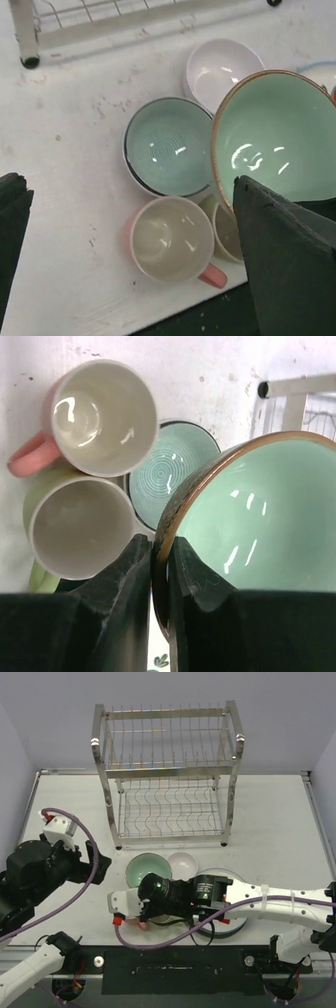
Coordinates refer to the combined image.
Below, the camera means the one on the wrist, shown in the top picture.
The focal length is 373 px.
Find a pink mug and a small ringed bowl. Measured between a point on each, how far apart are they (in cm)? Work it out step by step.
Pink mug: pixel (171, 238), depth ~ 43.9 cm
Small ringed bowl: pixel (171, 148), depth ~ 43.4 cm
Offset in the image plane ~ 10.6 cm
Depth offset = 43.9 - 43.4 = 0.5 cm
Distance = sqrt(offset in the image plane**2 + depth offset**2) = sqrt(10.6**2 + 0.5**2) = 10.6 cm
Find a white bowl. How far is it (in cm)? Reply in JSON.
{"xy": [222, 70], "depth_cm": 51.4}
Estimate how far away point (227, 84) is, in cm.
51.3
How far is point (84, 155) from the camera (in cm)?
45.5
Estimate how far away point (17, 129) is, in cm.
44.5
